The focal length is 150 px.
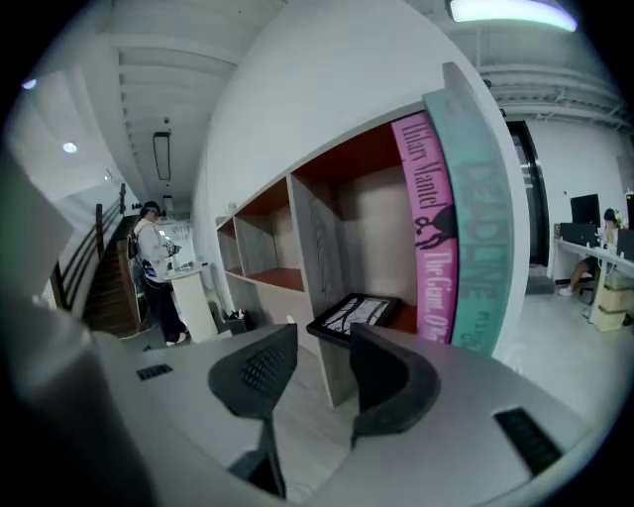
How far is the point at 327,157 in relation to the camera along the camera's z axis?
185 millimetres

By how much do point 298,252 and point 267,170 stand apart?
1.342 ft

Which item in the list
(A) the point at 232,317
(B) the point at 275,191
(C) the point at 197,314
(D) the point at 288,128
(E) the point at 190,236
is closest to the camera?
(B) the point at 275,191

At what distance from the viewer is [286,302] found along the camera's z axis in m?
0.554

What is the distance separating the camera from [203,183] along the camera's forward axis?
1414mm

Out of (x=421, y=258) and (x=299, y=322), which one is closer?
(x=421, y=258)

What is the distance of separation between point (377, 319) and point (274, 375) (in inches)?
7.47

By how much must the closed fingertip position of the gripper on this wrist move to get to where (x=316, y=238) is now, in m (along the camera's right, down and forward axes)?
(0.000, -0.078, 0.148)

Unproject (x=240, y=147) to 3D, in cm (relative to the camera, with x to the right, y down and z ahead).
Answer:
(-41.1, -54.0, 61.6)

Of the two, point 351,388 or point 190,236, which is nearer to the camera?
point 351,388

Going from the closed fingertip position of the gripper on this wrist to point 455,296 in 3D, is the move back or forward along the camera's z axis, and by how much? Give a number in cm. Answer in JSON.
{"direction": "back", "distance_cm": 2.5}

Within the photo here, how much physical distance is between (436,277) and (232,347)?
0.135 m

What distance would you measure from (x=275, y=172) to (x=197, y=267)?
150.9cm

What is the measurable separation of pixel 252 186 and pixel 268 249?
29.8cm

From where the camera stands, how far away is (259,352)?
6.6 cm

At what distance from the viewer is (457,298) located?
80 millimetres

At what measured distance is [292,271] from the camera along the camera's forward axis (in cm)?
44.3

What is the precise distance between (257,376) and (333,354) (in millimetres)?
279

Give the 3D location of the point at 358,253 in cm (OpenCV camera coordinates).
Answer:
(8.0, 0.3, 31.2)

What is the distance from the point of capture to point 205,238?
1.645 meters

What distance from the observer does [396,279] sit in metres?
0.270

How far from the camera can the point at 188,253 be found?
295.5cm

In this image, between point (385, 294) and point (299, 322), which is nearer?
point (385, 294)

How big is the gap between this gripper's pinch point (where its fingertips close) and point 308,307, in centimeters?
14.6

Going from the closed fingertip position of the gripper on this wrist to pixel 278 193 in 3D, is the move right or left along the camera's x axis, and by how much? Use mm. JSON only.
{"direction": "left", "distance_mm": 86}

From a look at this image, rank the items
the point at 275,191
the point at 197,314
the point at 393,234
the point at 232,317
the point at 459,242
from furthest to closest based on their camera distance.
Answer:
the point at 197,314
the point at 232,317
the point at 275,191
the point at 393,234
the point at 459,242

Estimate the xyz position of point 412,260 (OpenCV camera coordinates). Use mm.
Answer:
(165, 15, 244)
